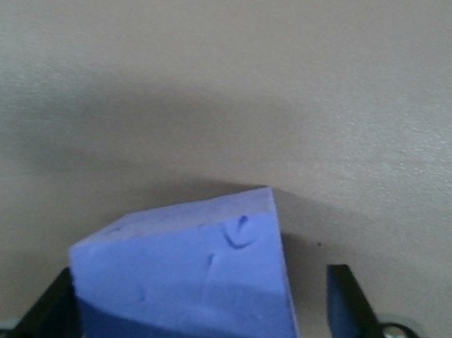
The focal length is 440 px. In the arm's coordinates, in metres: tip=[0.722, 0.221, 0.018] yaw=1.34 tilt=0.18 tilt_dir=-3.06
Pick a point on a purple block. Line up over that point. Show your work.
Purple block: pixel (182, 289)
Spot straight below the gripper: (208, 274)
Error right in the image ≈ -0.003 m
Error up in the image ≈ 0.008 m, after correcting for the viewing angle (in raw pixels, the point is below the landing spot)
Image right, in the arm's axes = (cos(yaw), sin(yaw)) = (cos(1.34), sin(1.34)) = (0.229, 0.973)
Image up, in the arm's axes = (-sin(yaw), cos(yaw)) = (-0.973, 0.229)
Move = error right × image right + error up × image up = -0.003 × (0.229, 0.973) + 0.008 × (-0.973, 0.229) = (-0.008, -0.001) m
Goal = tip + move = (0.722, 0.221) + (-0.008, -0.001) = (0.714, 0.220) m
Distance to move = √((-0.008)² + (-0.001)²) = 0.008 m
Lined up already (within 0.02 m)? 0.008 < 0.02, so yes
